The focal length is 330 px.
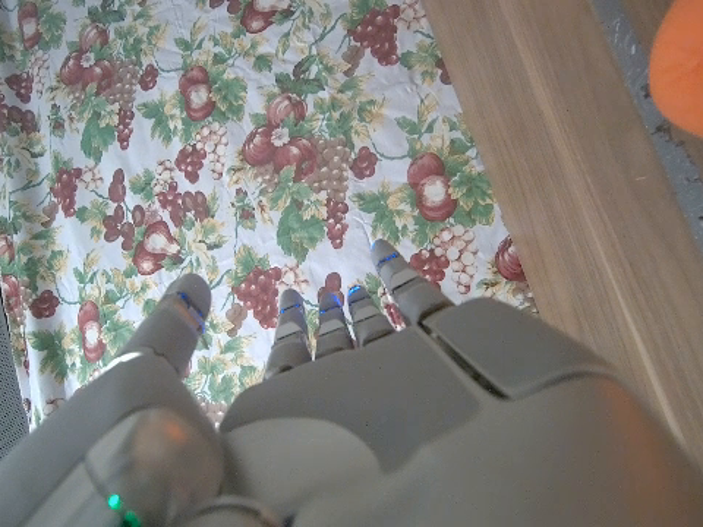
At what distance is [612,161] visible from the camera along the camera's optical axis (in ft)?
0.914

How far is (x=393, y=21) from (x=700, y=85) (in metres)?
0.499

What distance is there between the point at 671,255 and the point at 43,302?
818 millimetres

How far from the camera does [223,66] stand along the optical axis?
55.2 cm

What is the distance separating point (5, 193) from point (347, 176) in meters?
0.651

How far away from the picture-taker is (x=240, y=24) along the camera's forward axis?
0.557 meters

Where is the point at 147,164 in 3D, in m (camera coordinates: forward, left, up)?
(0.544, 0.361, 0.160)

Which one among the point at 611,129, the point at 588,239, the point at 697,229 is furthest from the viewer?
the point at 588,239

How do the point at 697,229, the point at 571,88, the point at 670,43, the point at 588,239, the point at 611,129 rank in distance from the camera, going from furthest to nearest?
the point at 588,239
the point at 571,88
the point at 611,129
the point at 697,229
the point at 670,43

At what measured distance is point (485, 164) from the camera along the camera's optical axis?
49.2cm

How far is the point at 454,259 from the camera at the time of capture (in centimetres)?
49.3

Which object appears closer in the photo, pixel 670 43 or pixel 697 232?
pixel 670 43

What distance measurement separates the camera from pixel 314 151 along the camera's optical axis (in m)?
0.522

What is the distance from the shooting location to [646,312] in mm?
297

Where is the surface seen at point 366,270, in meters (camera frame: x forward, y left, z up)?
(0.496, -0.020, -0.010)

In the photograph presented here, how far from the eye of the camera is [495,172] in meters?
0.471

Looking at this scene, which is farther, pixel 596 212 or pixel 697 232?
pixel 596 212

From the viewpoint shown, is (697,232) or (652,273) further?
(652,273)

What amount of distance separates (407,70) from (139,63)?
1.570 feet

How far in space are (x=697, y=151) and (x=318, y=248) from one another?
0.386 m

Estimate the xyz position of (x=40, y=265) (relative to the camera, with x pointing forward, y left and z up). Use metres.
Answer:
(0.535, 0.564, -0.004)

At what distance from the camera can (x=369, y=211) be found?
1.660ft

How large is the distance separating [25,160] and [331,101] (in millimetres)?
594
